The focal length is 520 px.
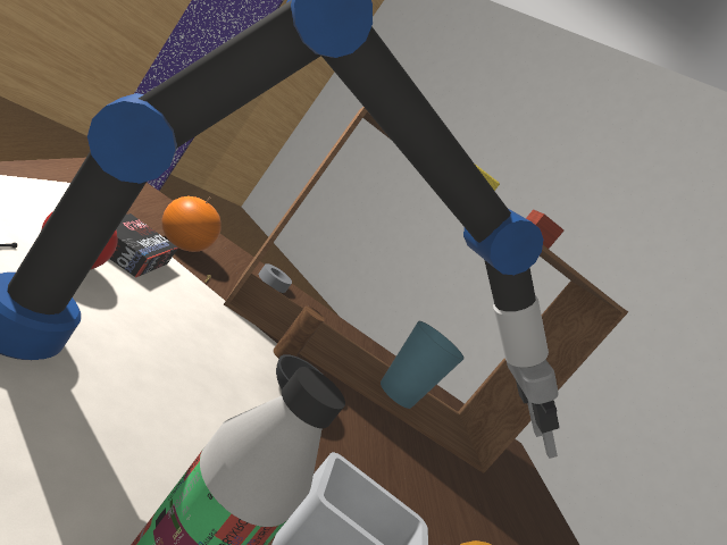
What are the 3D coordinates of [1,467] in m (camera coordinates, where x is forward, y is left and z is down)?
(0.298, 0.208, 0.112)

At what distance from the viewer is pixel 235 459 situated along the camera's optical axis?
0.805 feet

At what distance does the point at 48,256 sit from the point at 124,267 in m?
0.23

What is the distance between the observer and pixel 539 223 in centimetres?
76.2

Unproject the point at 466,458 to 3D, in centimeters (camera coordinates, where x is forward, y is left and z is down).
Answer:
(76.7, -15.2, 27.4)

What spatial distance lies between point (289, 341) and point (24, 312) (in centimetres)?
32.4

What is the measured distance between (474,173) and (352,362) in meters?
0.44

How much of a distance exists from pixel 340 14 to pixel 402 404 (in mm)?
572

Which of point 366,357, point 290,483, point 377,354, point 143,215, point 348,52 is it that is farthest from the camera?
point 377,354

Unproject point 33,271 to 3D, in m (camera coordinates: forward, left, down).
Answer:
(0.364, 0.232, 0.000)

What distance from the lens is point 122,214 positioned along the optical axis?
1.219 ft

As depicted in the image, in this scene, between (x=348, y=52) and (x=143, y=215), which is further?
(x=143, y=215)

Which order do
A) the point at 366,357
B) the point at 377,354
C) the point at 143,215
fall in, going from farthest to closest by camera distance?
1. the point at 377,354
2. the point at 366,357
3. the point at 143,215

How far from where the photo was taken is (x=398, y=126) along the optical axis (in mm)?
396

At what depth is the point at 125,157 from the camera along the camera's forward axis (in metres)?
0.34

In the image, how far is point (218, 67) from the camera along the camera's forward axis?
342mm

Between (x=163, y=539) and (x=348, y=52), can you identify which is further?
(x=348, y=52)

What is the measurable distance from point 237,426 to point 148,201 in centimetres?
66.8

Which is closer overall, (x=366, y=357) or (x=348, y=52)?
(x=348, y=52)

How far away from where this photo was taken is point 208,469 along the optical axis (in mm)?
251

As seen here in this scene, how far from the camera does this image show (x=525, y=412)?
2.520ft

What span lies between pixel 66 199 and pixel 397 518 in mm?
352

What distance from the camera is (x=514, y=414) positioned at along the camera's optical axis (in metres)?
0.79
